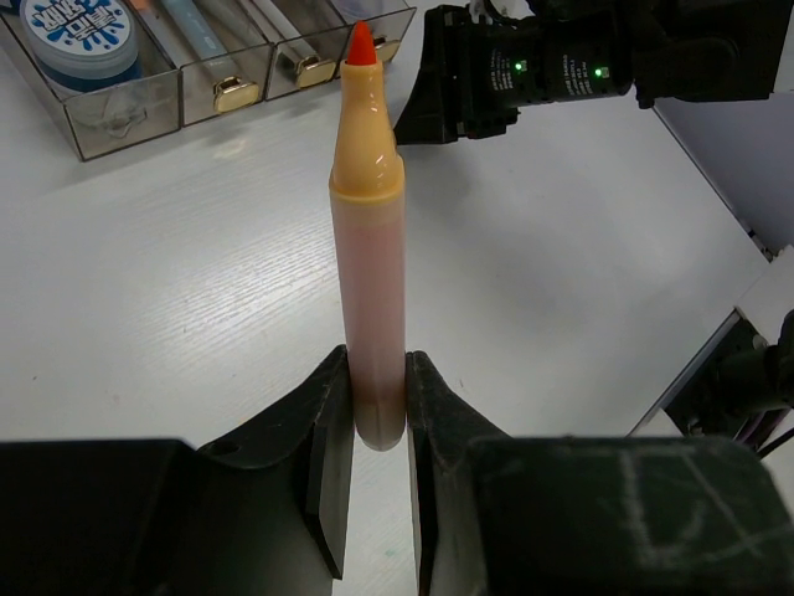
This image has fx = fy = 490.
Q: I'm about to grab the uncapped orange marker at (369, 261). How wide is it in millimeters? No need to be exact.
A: About 13 mm.
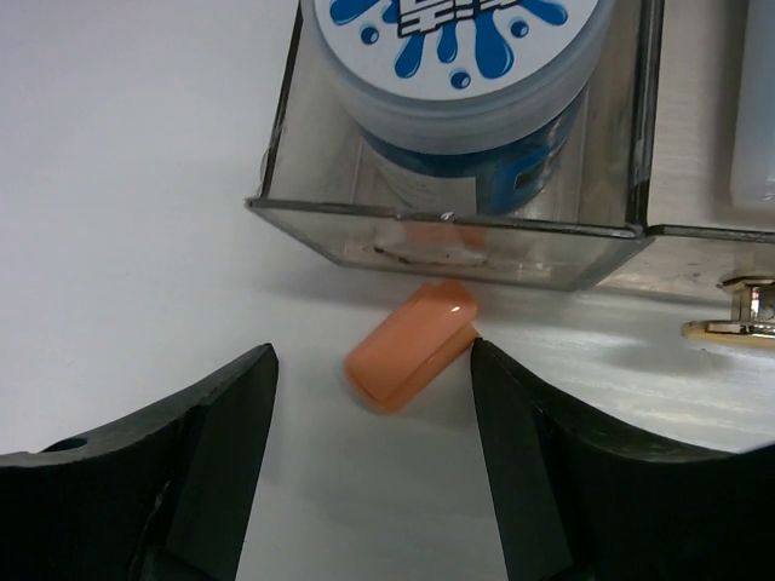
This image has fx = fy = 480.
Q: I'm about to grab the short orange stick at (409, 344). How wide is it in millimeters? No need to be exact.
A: About 22 mm.
